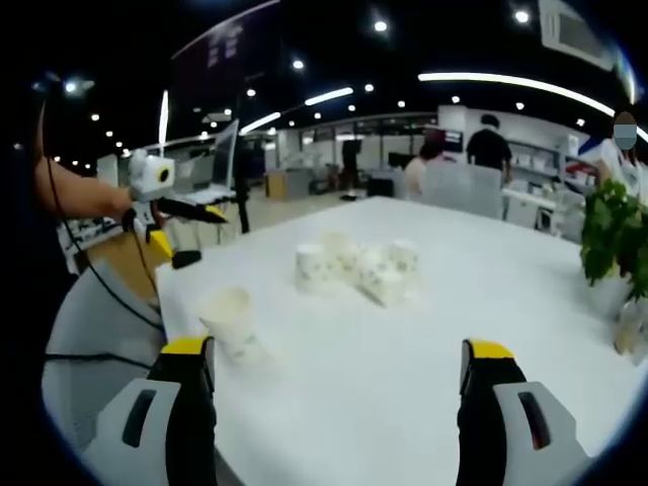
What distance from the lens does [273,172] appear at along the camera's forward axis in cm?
493.1

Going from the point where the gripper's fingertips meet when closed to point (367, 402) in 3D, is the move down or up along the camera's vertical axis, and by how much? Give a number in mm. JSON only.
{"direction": "down", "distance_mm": 114}

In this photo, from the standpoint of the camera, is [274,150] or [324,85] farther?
[274,150]

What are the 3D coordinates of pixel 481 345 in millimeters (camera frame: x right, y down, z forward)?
(76, 51, 83)

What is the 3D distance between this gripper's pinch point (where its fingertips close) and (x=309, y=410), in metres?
0.135

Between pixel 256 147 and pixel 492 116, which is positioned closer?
pixel 492 116

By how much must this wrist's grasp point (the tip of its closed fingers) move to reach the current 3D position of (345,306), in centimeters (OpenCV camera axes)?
(0.7, 4.6, 22.4)

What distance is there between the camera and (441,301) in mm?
344

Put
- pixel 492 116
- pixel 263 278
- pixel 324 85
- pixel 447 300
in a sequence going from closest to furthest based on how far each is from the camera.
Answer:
pixel 447 300 < pixel 263 278 < pixel 492 116 < pixel 324 85

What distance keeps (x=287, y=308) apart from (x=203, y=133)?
6493mm

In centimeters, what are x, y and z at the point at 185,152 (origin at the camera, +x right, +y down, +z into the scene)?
(-410.2, -258.8, 446.0)

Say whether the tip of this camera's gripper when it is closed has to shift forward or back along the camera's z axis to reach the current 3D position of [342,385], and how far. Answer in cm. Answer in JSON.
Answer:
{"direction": "forward", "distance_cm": 8.3}

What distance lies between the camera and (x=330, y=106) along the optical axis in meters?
4.906

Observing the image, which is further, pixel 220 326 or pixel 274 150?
pixel 274 150

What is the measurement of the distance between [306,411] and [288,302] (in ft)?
0.688

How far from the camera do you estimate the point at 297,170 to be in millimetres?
5048

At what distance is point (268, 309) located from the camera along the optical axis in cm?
34.5

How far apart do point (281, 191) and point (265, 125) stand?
2.065 m

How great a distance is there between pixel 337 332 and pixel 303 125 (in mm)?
5984

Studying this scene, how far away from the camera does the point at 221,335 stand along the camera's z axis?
0.643 feet

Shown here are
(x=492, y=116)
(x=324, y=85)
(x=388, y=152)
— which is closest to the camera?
(x=492, y=116)

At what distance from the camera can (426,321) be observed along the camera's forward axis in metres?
0.301

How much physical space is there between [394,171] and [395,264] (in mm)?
4277

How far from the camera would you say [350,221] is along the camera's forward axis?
81.5 centimetres

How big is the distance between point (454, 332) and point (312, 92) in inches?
209.84

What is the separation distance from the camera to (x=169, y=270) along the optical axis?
1.529ft

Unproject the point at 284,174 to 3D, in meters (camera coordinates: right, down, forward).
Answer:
(-1.218, -1.723, 4.880)
